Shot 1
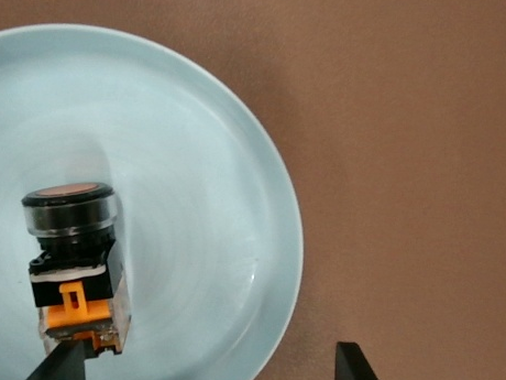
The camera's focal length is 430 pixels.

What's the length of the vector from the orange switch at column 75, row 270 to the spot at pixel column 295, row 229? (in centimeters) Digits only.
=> 8.9
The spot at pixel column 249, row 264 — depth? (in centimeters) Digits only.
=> 19.7
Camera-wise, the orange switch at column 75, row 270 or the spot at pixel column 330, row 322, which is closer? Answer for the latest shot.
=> orange switch at column 75, row 270
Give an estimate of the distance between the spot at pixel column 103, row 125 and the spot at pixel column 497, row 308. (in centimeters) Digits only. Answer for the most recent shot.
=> 21.5
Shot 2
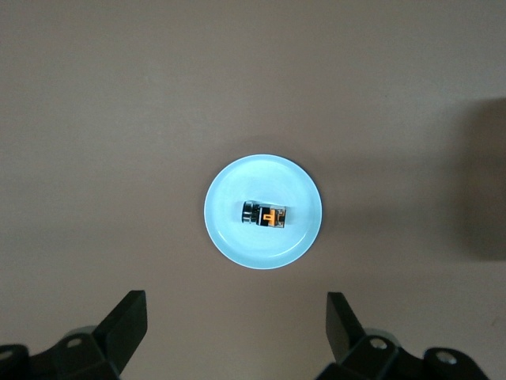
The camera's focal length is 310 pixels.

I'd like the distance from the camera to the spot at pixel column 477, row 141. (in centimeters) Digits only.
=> 46.5
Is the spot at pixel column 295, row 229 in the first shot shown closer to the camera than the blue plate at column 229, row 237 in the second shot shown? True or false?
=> true
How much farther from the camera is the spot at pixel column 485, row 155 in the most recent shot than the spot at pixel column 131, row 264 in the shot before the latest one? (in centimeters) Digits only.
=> 27.5
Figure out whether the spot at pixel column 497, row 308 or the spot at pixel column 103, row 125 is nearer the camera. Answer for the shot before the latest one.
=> spot at pixel column 103, row 125
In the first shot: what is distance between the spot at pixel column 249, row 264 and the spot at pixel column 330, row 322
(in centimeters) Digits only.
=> 5.4
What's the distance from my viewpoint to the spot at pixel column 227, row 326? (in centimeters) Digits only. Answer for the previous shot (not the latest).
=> 20.1
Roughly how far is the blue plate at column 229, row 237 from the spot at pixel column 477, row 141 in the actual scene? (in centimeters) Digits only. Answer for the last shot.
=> 41.6
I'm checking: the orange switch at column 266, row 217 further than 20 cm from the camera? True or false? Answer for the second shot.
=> true
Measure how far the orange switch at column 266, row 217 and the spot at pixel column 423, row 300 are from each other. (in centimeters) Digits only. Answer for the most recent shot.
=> 30.5
